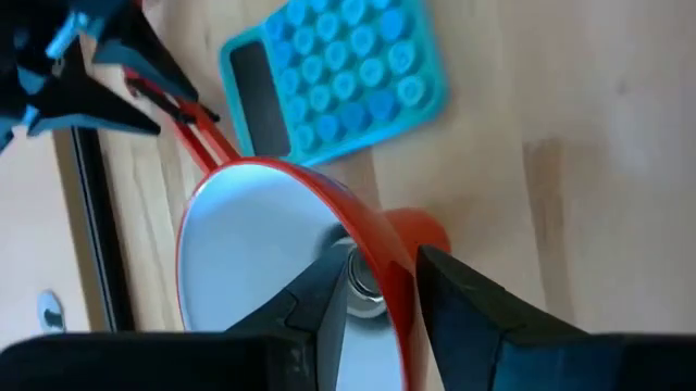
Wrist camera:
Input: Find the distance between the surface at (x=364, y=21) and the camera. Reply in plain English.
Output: The surface at (x=364, y=21) sits about 20 cm away.
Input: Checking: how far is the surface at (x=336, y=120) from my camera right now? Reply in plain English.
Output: Approximately 22 cm.
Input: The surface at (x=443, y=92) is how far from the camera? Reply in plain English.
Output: It's 20 cm away.
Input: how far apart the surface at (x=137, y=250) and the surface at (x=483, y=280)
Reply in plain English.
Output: That's roughly 41 cm.
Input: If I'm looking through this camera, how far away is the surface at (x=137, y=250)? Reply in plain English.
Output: That's 39 cm.
